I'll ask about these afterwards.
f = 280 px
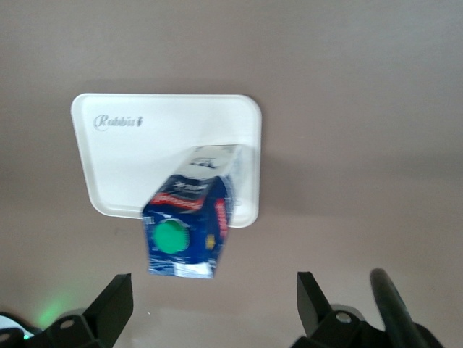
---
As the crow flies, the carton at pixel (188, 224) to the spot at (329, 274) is 34 centimeters.
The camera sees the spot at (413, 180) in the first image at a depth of 41 centimeters.
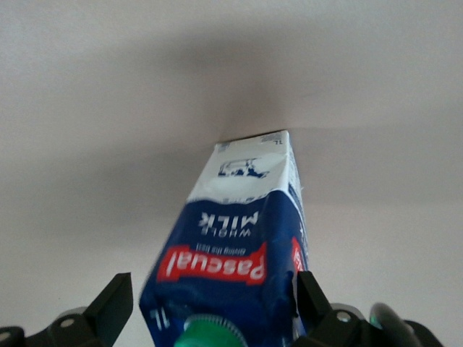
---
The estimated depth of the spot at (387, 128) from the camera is 25 centimeters.
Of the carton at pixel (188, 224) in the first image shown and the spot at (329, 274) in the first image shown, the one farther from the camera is the spot at (329, 274) in the first image shown.
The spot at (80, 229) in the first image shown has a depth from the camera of 56 centimeters.
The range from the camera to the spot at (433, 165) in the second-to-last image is 40 centimeters.
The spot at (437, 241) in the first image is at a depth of 44 centimeters.
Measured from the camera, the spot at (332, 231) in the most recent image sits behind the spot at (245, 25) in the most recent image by 10 centimeters.
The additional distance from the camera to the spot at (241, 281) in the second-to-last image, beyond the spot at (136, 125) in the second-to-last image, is 9 centimeters.
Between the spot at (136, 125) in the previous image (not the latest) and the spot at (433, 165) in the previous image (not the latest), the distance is 45 centimeters.
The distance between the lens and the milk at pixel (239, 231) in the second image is 16 centimeters.
